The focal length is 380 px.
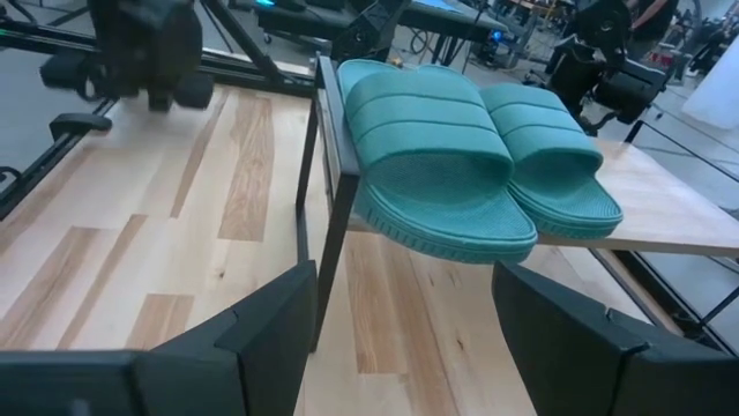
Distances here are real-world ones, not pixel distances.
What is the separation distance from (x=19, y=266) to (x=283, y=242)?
0.218 m

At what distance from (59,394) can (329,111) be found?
24.2cm

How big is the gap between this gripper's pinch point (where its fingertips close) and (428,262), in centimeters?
32.6

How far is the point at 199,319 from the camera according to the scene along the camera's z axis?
0.307 m

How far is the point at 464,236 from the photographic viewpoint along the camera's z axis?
7.50 inches

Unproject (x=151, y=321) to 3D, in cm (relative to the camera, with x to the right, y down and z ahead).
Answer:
(-17.4, 8.9, 29.5)

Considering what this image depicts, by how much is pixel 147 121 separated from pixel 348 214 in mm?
442

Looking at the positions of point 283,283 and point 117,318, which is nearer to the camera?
point 283,283

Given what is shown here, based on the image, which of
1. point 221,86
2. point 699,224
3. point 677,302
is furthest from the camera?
point 221,86

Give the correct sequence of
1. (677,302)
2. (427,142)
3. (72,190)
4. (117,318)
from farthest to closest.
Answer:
(677,302) → (72,190) → (117,318) → (427,142)

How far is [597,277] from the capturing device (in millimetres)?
480

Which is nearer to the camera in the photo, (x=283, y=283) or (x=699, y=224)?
(x=283, y=283)

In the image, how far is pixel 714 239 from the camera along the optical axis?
0.315 meters

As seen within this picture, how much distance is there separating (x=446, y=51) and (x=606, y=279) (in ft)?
3.891

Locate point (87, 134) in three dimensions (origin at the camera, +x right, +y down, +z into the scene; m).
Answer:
(-0.356, -0.094, 0.465)

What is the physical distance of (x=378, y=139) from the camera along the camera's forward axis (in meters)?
0.219

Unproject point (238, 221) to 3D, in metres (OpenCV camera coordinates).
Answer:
(-0.144, 0.013, 0.408)

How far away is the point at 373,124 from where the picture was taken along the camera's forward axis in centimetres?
22.6

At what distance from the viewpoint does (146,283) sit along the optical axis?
12.62 inches

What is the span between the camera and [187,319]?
11.98 inches

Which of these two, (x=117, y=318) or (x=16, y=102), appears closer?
(x=117, y=318)

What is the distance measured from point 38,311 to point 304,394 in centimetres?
21.0

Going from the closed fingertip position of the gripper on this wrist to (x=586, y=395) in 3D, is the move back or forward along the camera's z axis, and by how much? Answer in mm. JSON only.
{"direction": "back", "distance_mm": 42}

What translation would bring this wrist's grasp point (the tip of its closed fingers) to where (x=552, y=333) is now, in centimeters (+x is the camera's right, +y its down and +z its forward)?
(2.7, 0.7, -3.2)

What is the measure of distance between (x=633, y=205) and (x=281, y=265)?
33.1 cm

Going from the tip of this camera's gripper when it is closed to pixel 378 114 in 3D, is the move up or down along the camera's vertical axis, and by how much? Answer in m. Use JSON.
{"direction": "up", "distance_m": 0.076}

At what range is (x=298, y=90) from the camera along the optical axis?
0.701 m
